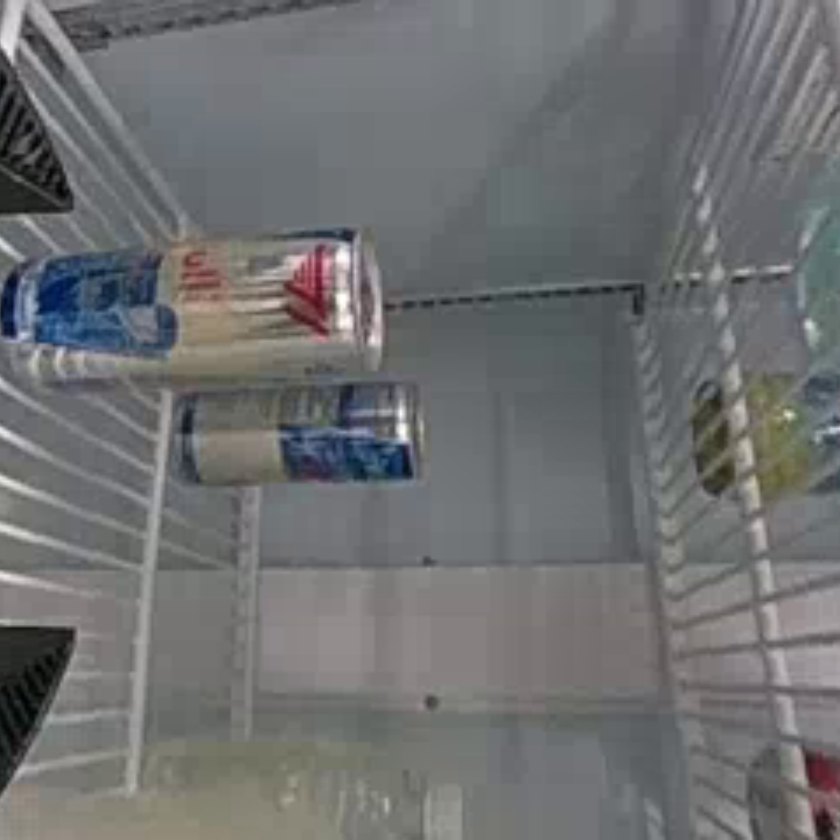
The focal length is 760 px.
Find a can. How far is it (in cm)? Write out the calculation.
Position in the image: (309, 432)
Opposite edges: (175, 437), (420, 431)
Size in the image = sqrt((420 - 175)**2 + (437 - 431)**2) = 245 px
Real size ~ 13.0 cm
Distance from the camera = focal length * real size / size in the image = 760 * 13.0 / 245 = 40.3 cm
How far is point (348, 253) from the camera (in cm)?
24.9
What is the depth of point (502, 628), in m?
0.501
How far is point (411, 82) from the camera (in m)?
0.352
